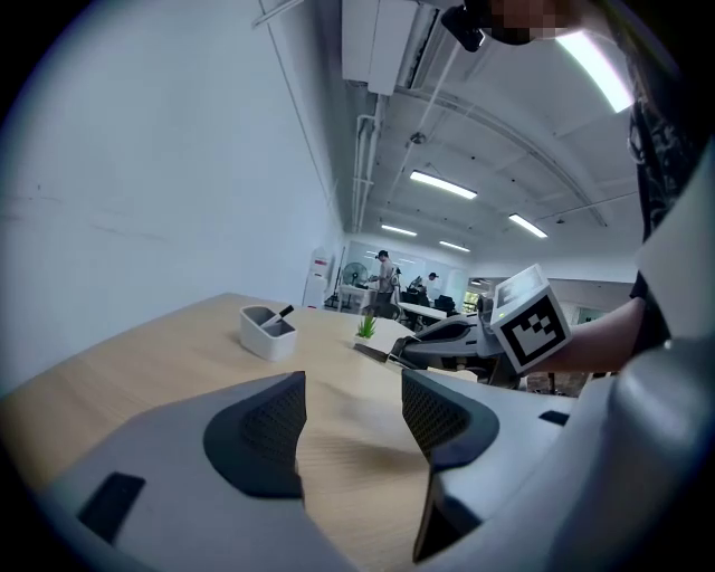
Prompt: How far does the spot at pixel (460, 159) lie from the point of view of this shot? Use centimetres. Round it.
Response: roughly 250 cm

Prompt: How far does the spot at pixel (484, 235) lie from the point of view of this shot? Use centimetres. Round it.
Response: roughly 474 cm

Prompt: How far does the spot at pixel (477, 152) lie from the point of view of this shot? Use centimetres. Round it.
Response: roughly 215 cm

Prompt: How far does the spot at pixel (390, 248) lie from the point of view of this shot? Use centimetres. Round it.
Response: roughly 496 cm

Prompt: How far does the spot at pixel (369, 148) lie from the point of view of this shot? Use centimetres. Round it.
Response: roughly 209 cm

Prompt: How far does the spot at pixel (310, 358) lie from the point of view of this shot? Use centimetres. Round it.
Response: roughly 40 cm

